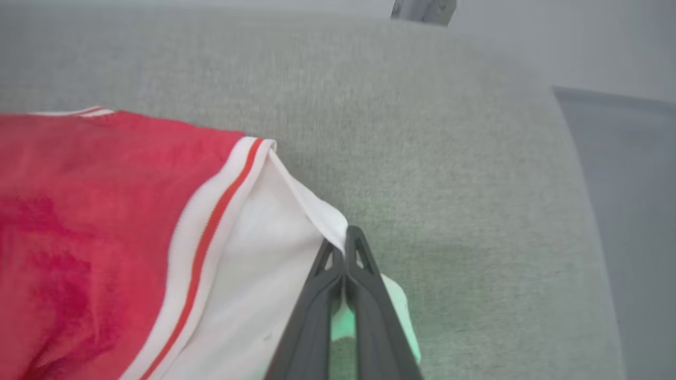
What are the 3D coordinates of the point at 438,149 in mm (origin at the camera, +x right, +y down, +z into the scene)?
(72, -28, 184)

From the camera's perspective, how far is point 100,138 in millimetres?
139

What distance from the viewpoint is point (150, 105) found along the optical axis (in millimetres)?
172

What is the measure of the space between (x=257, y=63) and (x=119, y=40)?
107 millimetres

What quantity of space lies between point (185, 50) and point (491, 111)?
232mm

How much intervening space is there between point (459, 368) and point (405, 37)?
0.232 metres

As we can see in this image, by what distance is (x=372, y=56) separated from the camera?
7.87 inches

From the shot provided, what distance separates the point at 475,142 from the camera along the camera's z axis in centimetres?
18.7

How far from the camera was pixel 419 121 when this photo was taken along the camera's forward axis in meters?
0.189

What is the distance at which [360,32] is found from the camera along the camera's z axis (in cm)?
20.4

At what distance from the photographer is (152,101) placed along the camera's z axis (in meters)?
0.175

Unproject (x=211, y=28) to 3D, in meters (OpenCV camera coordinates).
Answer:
(-0.094, -0.122, 0.194)

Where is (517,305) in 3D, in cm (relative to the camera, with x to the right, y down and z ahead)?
(11.3, 7.3, 15.9)

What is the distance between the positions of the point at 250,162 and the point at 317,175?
1.84 inches

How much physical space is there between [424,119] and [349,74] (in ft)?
0.211

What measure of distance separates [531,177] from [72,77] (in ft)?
1.090

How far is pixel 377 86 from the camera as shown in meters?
0.194

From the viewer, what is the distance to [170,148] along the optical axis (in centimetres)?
13.8
